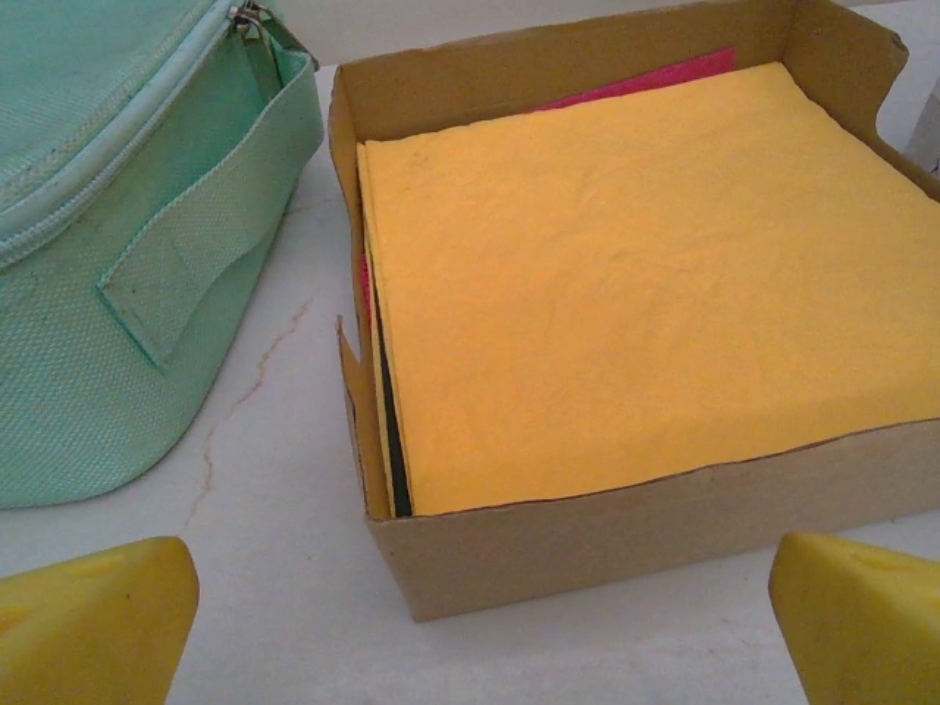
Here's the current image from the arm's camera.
Looking at the gripper, you'd find the napkin box at 617,522 off to the right in this shot.
Gripper direction (vertical, image) to get closer to the mint zip bag at 102,251: up.
The sideways direction that takes the gripper toward the mint zip bag at 102,251 is left.
Considering only the image's vertical axis, the way the napkin box at 617,522 lies from the mint zip bag at 102,251 is down.
